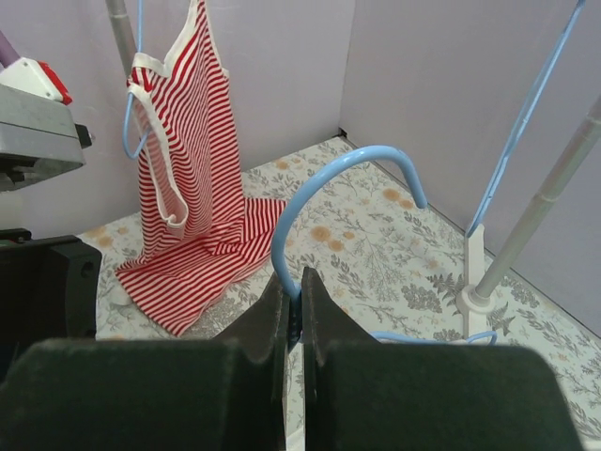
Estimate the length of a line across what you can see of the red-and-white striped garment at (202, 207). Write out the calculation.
Actual span ≈ 42.2 cm
Edge pixels: (195, 320), (213, 45)
Span in pixels = √((213 - 195)² + (320 - 45)²) = 276 px
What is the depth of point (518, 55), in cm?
56.5
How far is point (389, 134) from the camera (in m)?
0.851
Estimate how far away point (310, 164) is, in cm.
87.2
